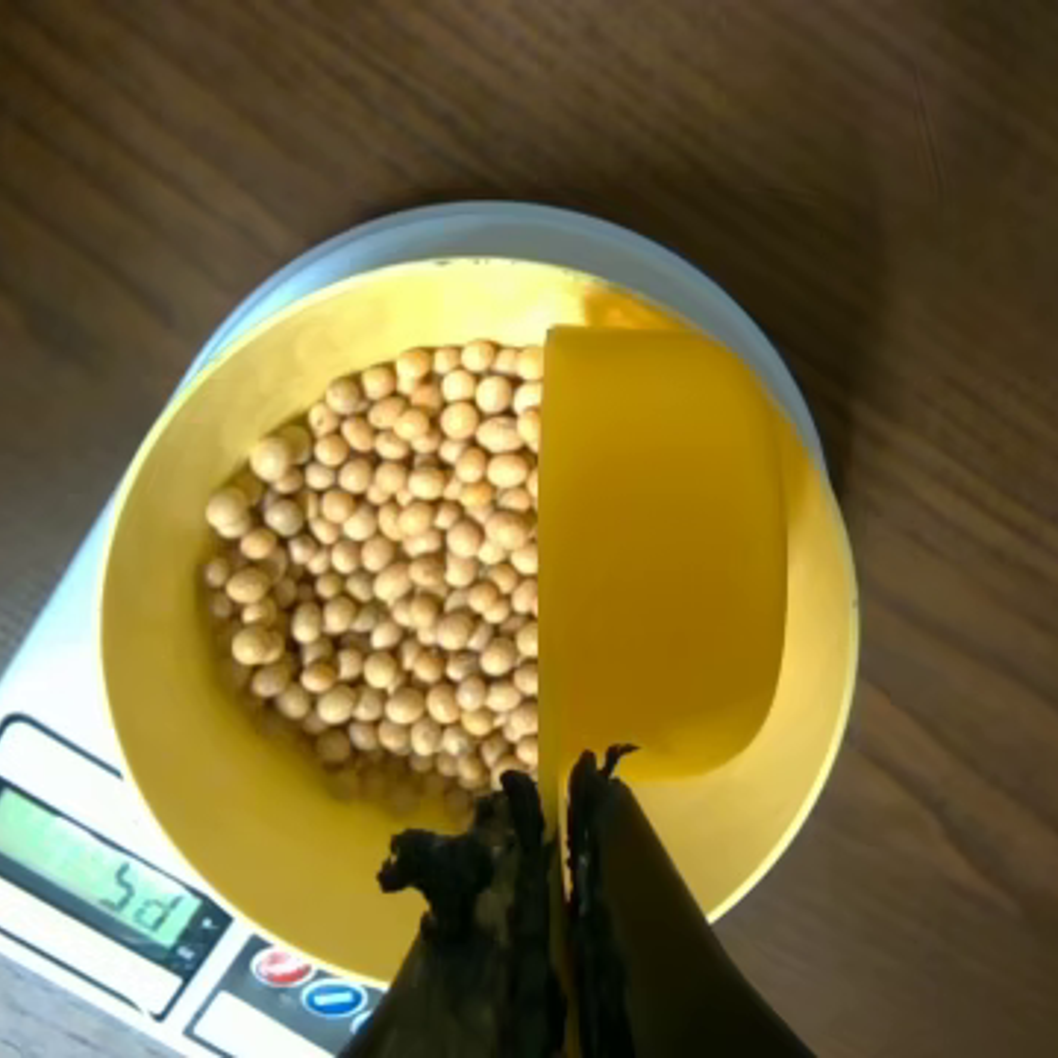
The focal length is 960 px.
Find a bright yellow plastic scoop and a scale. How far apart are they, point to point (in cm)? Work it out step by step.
Bright yellow plastic scoop: pixel (659, 468), depth ~ 11.8 cm
Scale: pixel (45, 865), depth ~ 22.1 cm
Offset across the image ~ 15.5 cm
Depth offset = 22.1 - 11.8 = 10.3 cm
Distance = sqrt(offset across the image**2 + depth offset**2) = sqrt(15.5**2 + 10.3**2) = 18.6 cm
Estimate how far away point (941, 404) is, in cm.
23.1
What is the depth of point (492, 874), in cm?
8.0
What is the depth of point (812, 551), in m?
0.152
